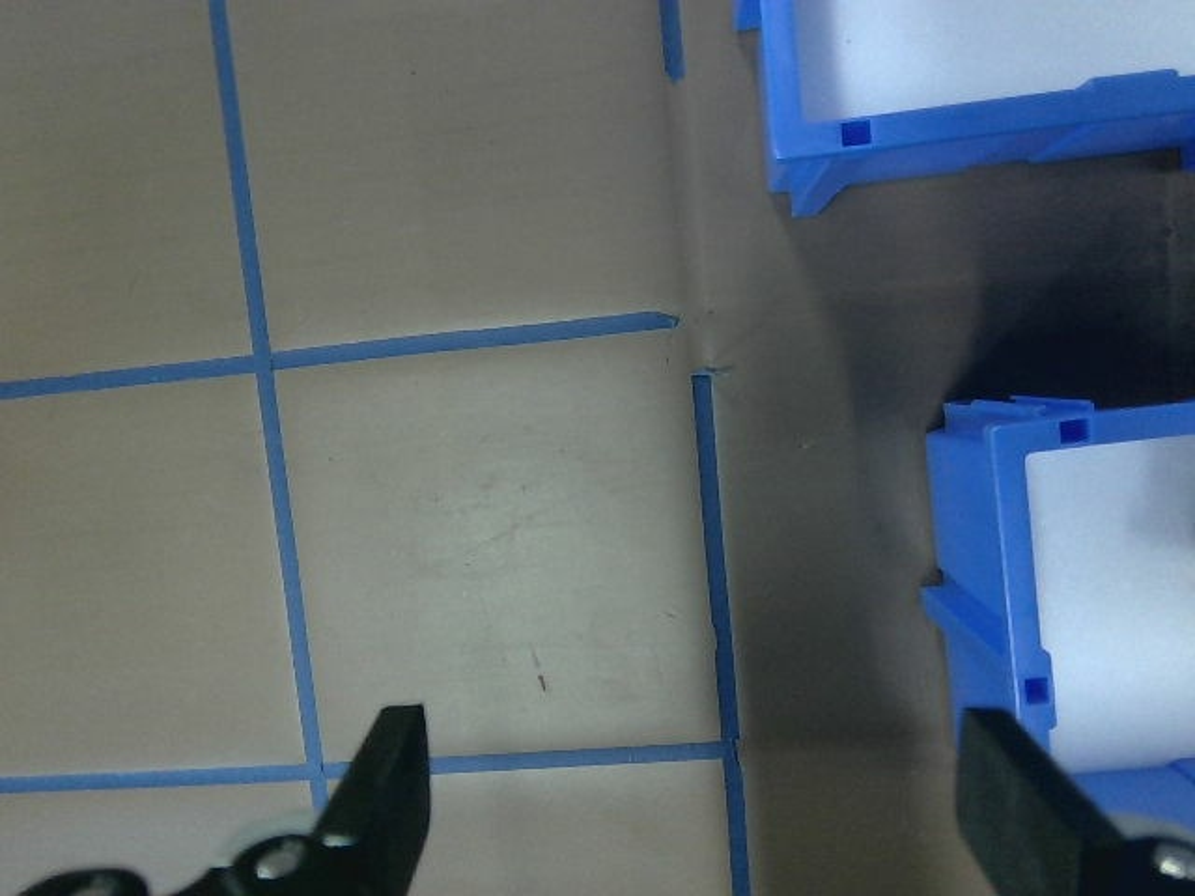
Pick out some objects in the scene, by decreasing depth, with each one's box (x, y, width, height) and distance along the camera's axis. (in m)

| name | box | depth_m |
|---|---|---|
| blue plastic bin | [922, 398, 273, 431] | 0.384 |
| blue plastic bin | [734, 0, 461, 217] | 0.319 |

